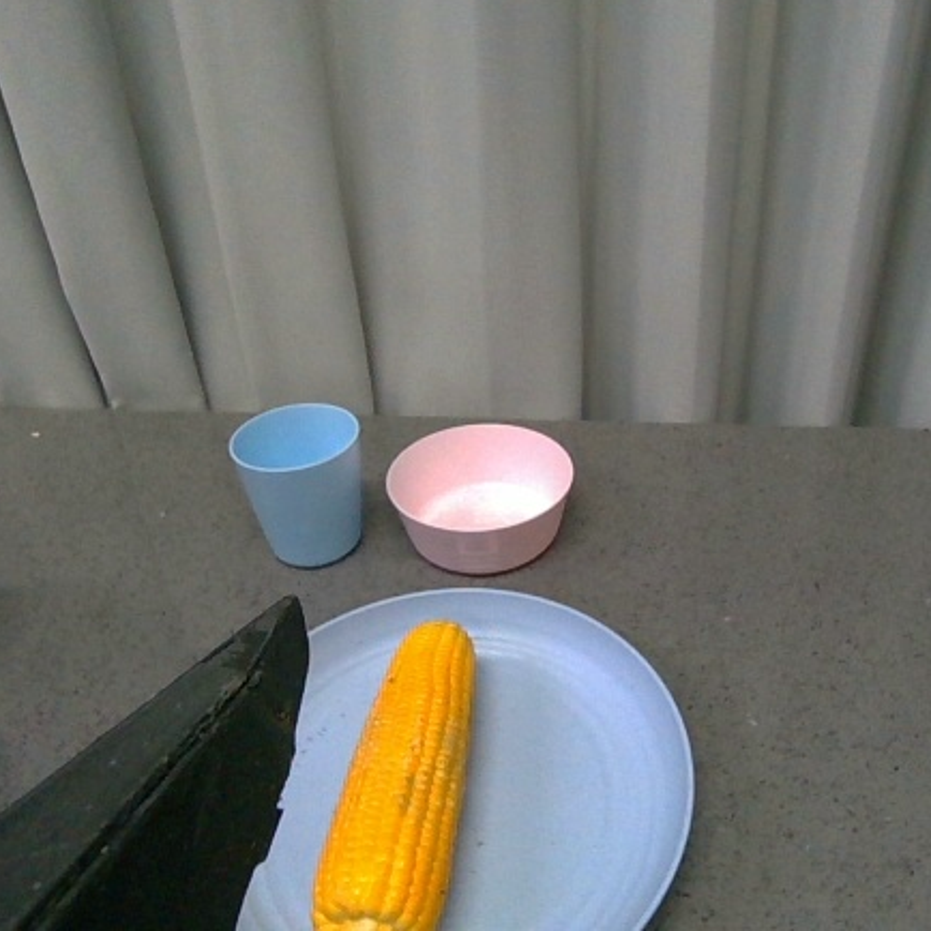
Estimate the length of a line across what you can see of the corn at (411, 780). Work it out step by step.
True size ≈ 4.7 cm
Edges: (351, 770), (461, 789)
Size in the image = √((461 - 351)² + (789 - 770)²) = 112 px
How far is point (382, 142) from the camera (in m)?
0.601
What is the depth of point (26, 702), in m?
0.451
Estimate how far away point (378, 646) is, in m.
0.460
